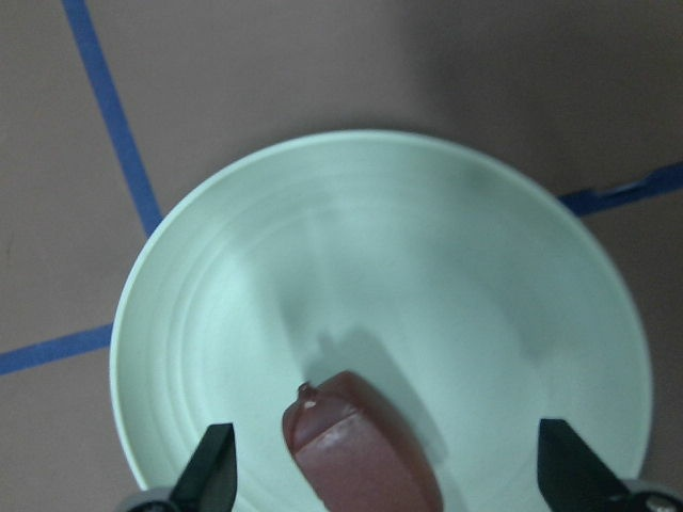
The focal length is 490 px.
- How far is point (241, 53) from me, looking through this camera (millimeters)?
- Estimated at 197 mm.
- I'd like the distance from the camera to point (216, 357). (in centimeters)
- Maybe 20.5 cm.
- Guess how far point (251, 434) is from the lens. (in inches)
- The camera is 8.2 in from point (251, 434).
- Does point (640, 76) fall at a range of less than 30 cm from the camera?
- yes
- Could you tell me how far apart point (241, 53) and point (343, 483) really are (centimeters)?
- That's roughly 16.6 cm.
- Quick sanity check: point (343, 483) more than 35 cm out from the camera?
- no
